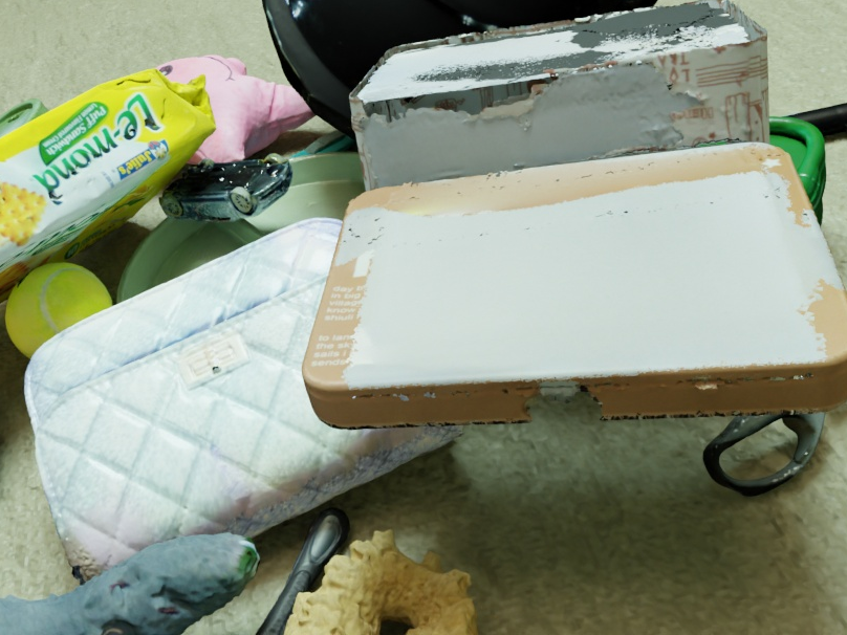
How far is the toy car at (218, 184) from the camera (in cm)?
64.2
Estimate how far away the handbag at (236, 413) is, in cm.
47.0
